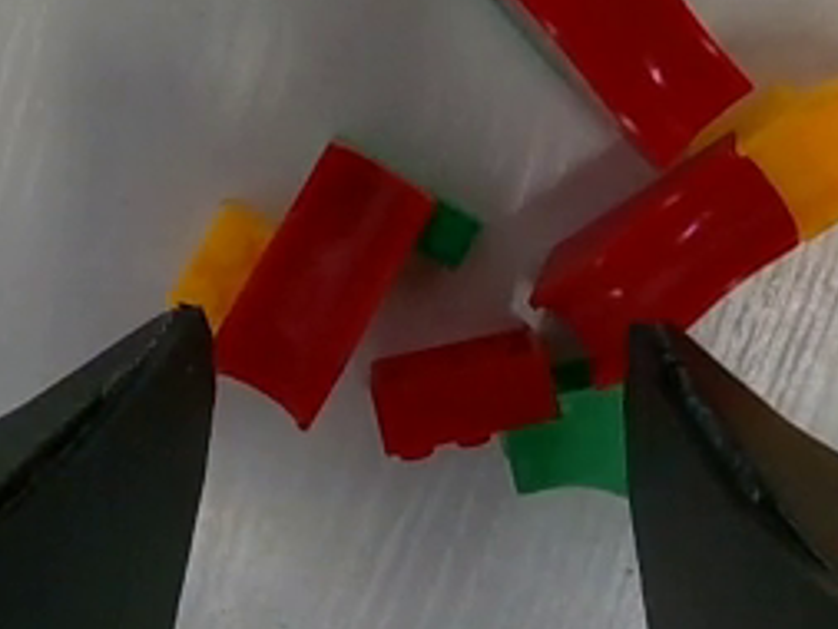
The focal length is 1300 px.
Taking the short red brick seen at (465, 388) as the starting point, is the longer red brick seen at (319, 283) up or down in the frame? Up.
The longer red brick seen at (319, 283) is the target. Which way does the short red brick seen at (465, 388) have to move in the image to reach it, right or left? Left.
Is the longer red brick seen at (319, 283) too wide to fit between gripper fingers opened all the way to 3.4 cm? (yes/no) No.
